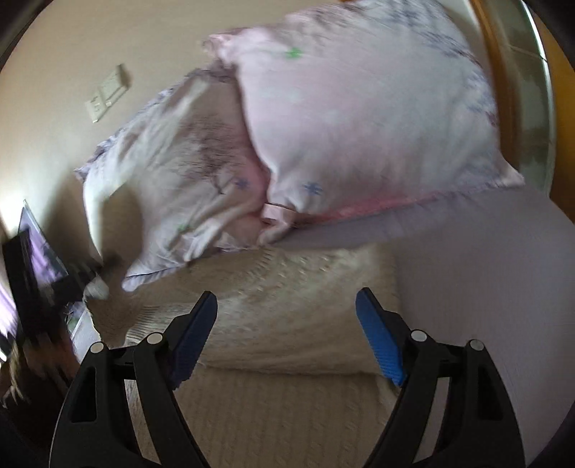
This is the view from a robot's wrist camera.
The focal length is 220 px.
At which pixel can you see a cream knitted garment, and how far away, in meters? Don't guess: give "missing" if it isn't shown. 287,316, 0.232m
